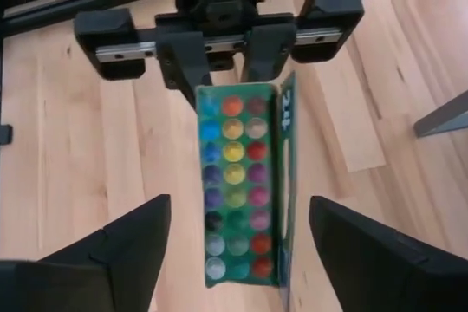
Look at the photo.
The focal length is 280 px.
Query: If the hand keeps moving straight where it points, how far until the fingertips are level with the crayon box seen at 239,187, in inches?
Result: approx. 0.3 in
